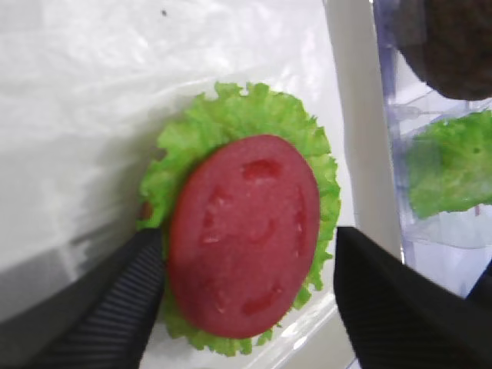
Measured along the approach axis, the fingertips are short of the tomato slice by 2.9 cm.
